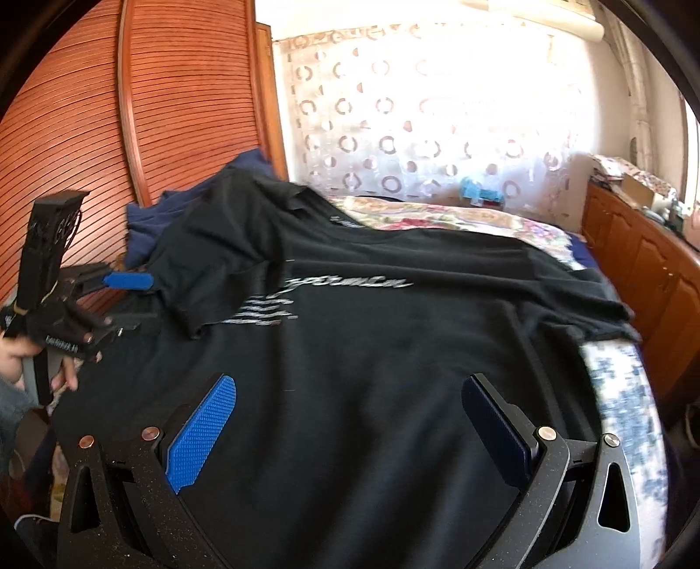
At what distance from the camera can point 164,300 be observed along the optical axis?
0.265 metres

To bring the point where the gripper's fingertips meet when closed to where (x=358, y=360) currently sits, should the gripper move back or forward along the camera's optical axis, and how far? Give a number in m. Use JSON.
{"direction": "forward", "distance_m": 0.052}

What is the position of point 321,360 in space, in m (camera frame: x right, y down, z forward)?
(-0.019, 0.040, 0.184)

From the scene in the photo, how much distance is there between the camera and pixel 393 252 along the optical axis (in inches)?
11.26

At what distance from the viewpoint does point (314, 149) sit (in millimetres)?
2018

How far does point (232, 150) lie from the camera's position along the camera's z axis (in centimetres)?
102.6

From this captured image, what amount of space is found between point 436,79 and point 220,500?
7.069 feet

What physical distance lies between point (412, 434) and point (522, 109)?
2.054 m

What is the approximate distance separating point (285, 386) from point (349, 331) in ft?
0.215

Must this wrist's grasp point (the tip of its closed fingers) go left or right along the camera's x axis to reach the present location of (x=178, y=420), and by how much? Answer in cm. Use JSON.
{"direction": "left", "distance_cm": 5.7}

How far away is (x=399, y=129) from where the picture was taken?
168.4cm

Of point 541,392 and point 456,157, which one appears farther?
point 456,157

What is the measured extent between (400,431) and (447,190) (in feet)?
6.628

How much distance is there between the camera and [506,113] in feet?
4.218

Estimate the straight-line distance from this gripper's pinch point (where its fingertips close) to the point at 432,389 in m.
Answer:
0.054

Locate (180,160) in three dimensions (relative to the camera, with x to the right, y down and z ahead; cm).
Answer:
(-63.8, -53.3, 79.6)

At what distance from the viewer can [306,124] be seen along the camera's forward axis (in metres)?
1.894

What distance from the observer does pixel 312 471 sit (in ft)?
0.383

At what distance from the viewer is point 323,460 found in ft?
0.398

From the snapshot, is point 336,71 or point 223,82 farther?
point 336,71

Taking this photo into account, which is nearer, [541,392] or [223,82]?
[541,392]

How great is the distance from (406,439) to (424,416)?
18mm

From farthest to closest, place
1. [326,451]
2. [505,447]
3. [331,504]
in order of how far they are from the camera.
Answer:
[326,451]
[331,504]
[505,447]

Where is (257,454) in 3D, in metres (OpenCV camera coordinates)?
(-0.050, 0.083, 0.127)

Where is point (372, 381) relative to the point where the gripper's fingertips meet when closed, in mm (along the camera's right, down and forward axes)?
(14, 12, 34)

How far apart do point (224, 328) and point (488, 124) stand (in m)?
1.999

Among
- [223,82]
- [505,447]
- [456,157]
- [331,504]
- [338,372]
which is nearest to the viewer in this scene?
[505,447]
